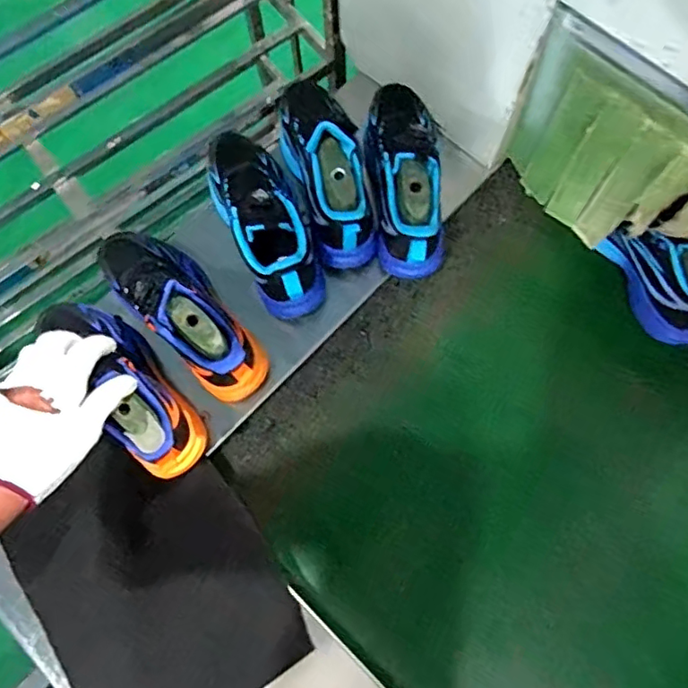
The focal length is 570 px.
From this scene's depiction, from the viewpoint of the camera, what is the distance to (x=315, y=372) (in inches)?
27.54

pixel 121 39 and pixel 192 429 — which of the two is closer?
pixel 192 429

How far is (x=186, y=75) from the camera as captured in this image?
3.418 feet

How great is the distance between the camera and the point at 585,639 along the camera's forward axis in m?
0.631

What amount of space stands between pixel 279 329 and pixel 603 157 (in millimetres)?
421

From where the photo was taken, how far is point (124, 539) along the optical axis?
0.627 m

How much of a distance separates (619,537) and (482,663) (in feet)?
0.680

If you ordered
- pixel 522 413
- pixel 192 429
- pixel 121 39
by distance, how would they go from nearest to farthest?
1. pixel 192 429
2. pixel 522 413
3. pixel 121 39

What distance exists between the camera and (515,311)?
0.721 meters

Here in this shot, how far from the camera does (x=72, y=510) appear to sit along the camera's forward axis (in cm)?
63.2

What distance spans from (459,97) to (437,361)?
1.071 feet

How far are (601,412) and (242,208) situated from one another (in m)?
0.475

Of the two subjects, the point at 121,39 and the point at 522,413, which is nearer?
the point at 522,413

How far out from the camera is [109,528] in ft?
2.065

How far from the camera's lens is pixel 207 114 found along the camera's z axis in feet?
4.146

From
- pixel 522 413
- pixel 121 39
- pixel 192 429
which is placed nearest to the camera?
pixel 192 429

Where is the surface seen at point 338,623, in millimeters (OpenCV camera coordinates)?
(-6, 304, 619)

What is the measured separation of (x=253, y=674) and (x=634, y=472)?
1.550 ft

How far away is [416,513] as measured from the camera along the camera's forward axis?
0.660 m

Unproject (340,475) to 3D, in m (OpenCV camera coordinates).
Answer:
(-0.004, 0.155, 0.671)

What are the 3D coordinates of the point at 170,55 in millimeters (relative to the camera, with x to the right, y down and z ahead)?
(-301, -502, 988)

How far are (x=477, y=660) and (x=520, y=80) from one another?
617 millimetres

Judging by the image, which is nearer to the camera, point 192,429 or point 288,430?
point 192,429
